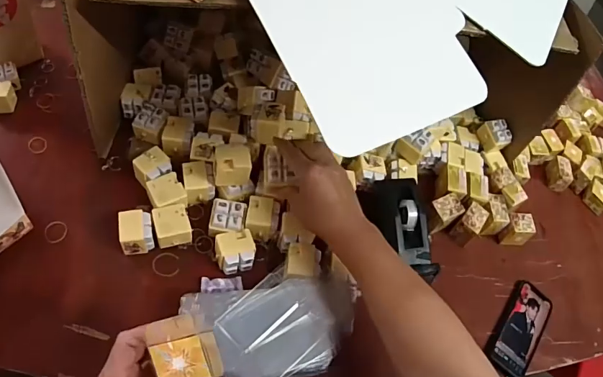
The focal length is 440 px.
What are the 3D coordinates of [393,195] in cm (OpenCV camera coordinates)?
(13.1, 1.0, 61.8)

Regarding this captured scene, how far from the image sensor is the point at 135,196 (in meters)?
0.58

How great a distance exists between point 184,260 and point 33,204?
0.23 metres

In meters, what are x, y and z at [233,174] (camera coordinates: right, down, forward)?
(-0.085, -0.018, 0.554)

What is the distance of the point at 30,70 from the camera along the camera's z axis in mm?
648

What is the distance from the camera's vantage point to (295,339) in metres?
0.48

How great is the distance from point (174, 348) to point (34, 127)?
1.491 feet

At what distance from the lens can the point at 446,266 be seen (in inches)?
24.66

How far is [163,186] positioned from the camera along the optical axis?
1.815ft

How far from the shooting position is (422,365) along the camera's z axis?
1.288ft

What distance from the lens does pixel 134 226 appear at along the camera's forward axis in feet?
1.69

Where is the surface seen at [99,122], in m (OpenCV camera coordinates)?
(-0.279, -0.091, 0.564)

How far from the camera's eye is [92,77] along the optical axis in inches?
19.54

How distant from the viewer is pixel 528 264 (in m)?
0.65
